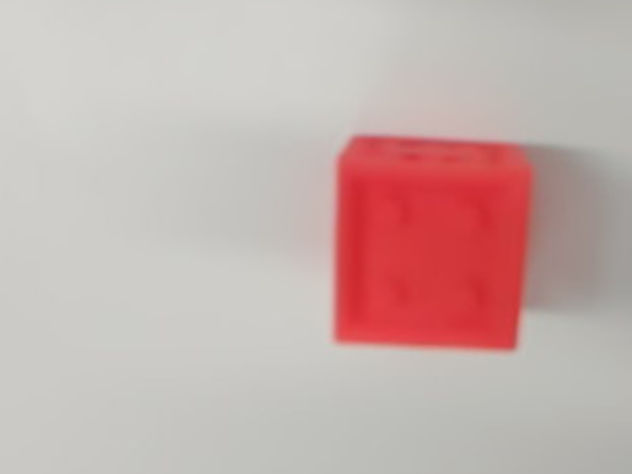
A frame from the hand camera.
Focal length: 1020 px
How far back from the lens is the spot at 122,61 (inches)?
The spot at 122,61 sits about 13 in away.

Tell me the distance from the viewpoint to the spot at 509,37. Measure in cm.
The camera is 32 cm from the spot at 509,37.

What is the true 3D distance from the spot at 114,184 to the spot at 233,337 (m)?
Approximately 0.06 m.

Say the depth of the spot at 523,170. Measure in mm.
About 281 mm from the camera.

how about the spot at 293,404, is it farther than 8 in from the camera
Yes

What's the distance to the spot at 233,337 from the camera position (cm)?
The camera is 35 cm from the spot at 233,337.

